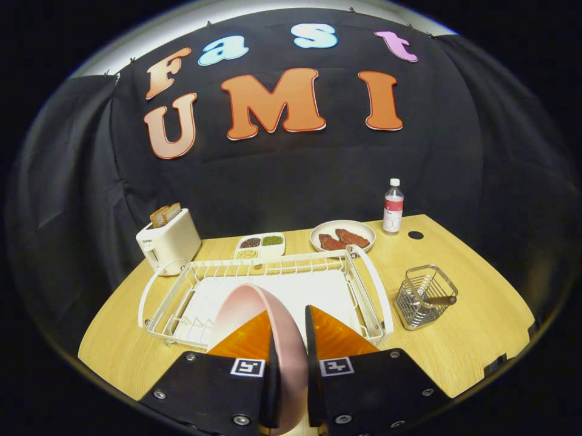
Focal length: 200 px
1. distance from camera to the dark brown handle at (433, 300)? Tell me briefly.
Maybe 215 millimeters.
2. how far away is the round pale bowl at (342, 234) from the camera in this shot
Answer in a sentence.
The round pale bowl at (342, 234) sits about 591 millimeters away.
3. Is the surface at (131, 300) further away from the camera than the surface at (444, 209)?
Nope.
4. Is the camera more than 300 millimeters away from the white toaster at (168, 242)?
Yep.
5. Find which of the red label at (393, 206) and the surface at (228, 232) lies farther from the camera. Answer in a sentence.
It would be the surface at (228, 232).
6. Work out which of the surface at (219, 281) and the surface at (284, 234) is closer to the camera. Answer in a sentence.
I'd say the surface at (219, 281).
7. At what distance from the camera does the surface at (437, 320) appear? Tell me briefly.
Close to 236 millimeters.
